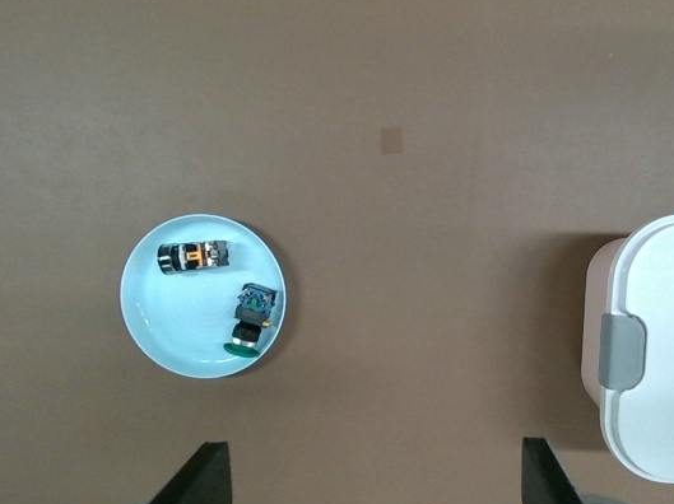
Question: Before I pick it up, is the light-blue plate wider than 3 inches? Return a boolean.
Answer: True

